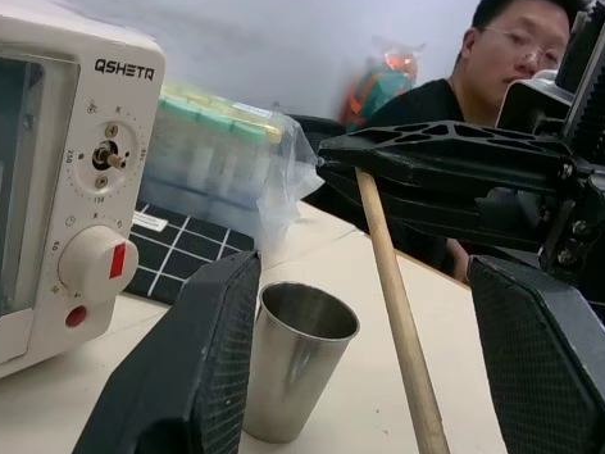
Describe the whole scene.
A pale tabletop holds a white toaster oven on the left, a shiny metal cup in the middle and a plastic-wrapped pack of tubes with green caps behind them. A black gripper on the right holds a thin wooden stick, while two dark textured fingers reach in from the bottom of the view. A person wearing glasses and a dark top is in the background.
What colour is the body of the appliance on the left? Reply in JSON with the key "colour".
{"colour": "white"}
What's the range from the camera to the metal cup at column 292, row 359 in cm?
Around 28.3cm.
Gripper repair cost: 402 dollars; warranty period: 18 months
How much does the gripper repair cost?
402 dollars
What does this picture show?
A black robotic gripper holds a wooden stick over a table with a metal cup and a small oven, with a person in the background.
